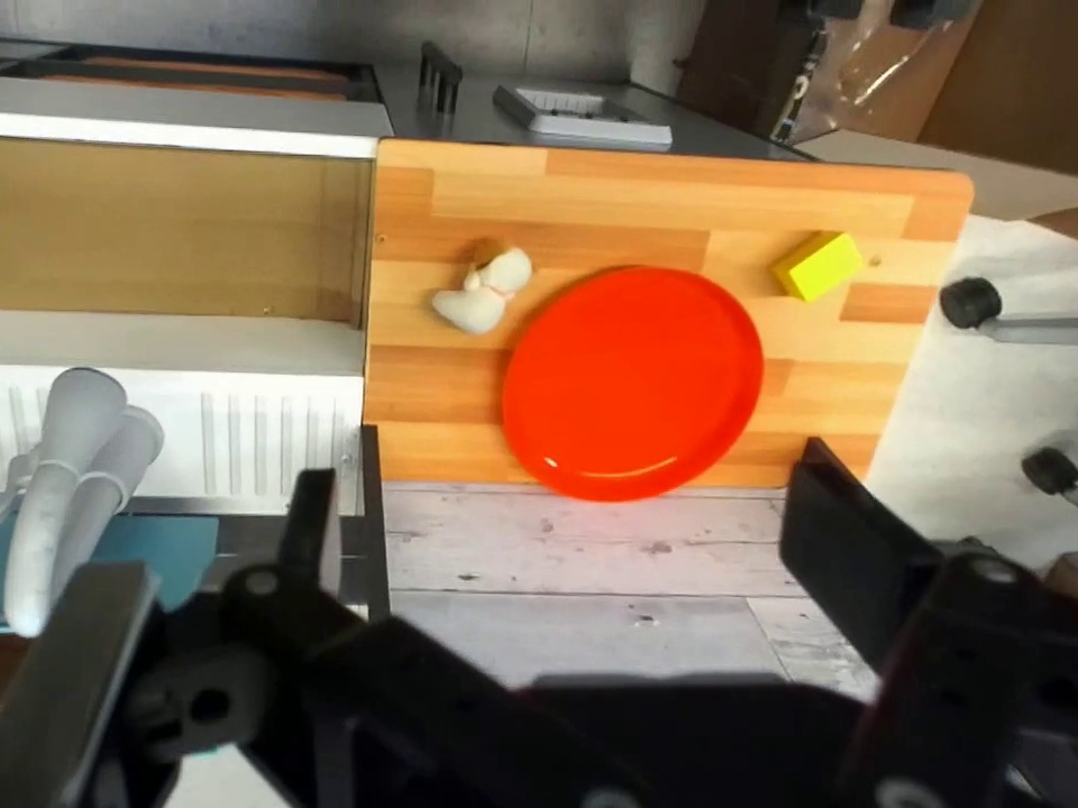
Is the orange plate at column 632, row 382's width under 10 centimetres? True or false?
false
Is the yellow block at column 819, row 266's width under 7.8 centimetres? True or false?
true
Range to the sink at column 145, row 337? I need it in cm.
about 62.1 centimetres
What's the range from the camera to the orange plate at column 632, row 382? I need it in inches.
about 23.3 inches
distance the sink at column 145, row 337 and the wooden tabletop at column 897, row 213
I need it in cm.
about 53.8 centimetres
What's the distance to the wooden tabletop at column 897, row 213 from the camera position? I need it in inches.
about 21.8 inches
